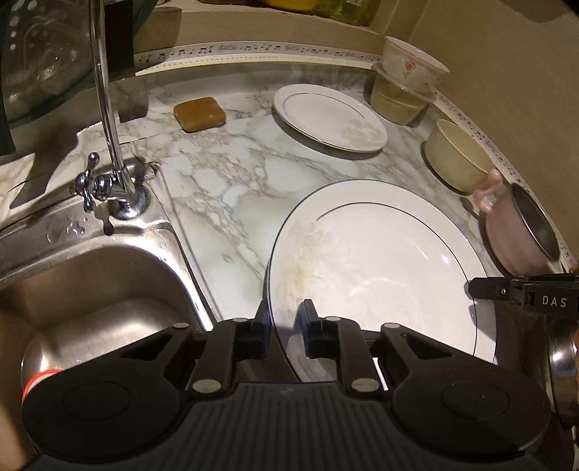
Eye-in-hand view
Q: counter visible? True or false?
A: True
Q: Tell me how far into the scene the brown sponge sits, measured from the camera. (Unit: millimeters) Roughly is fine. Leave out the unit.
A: 262
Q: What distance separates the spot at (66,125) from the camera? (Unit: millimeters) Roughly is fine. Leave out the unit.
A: 208
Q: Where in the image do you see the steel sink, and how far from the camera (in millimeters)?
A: (90,290), 226 millimetres
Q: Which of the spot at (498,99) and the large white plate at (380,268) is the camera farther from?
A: spot at (498,99)
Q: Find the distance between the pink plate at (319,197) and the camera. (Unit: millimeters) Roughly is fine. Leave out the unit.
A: Not visible
